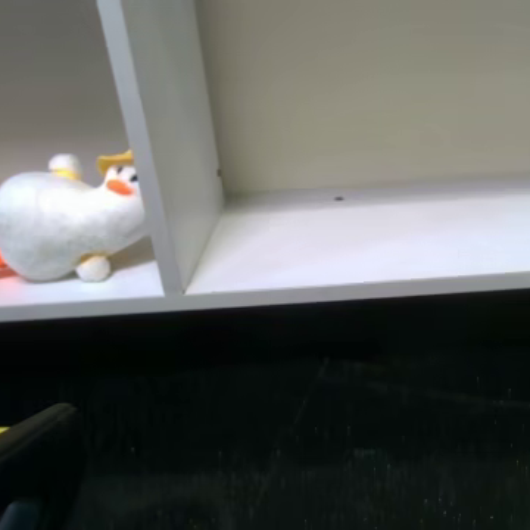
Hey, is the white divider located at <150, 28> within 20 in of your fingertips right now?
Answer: Yep.
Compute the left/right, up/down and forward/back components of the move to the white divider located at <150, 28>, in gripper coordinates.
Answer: 4.0 in to the left; 2.6 in up; 9.6 in forward.
